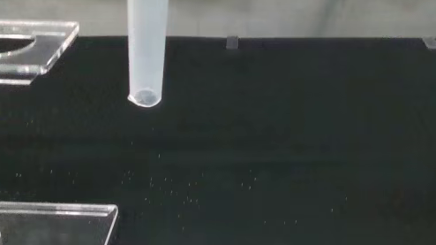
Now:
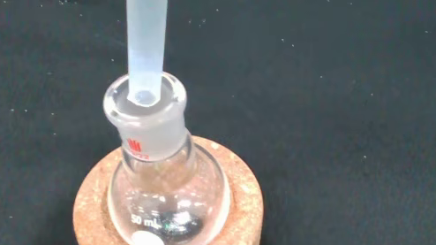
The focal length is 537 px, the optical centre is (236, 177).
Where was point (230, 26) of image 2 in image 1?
out of view
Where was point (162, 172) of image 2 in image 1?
out of view
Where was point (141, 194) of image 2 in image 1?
out of view
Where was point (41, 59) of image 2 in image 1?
out of view
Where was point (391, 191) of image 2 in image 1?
out of view
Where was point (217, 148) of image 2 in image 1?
out of view
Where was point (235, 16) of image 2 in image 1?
out of view
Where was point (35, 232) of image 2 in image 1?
out of view
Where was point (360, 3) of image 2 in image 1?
out of view
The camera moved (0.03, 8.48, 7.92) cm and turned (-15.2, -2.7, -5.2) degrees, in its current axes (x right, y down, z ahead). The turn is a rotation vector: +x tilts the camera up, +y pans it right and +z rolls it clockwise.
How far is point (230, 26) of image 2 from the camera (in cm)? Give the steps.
In image 1: out of view, so can't triangulate
Depth by eye ≈ 34.8 cm
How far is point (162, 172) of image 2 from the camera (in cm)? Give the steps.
In image 1: out of view, so can't triangulate
Depth by eye ≈ 19.3 cm
